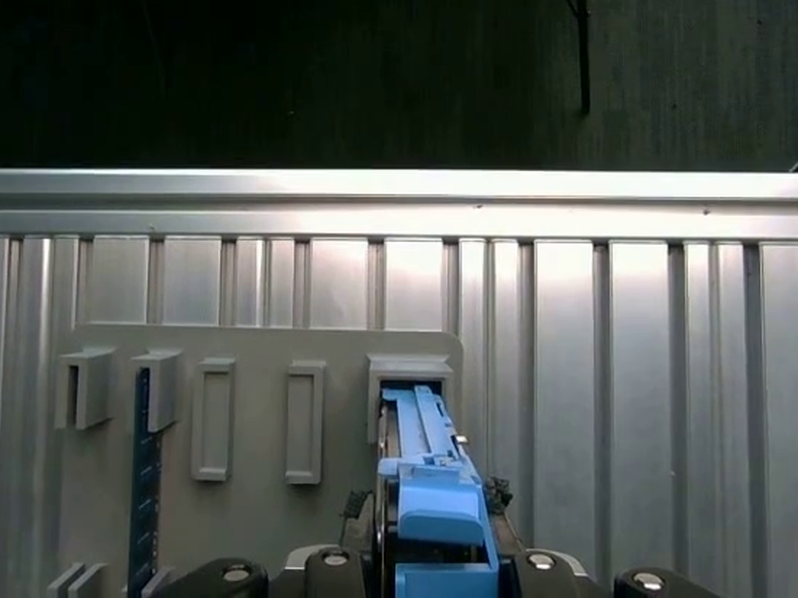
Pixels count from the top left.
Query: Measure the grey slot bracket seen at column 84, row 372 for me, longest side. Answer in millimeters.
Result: Tip to tip, the grey slot bracket seen at column 84, row 372 measures about 37mm.
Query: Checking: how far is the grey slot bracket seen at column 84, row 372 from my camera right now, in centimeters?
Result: The grey slot bracket seen at column 84, row 372 sits 27.5cm from the camera.
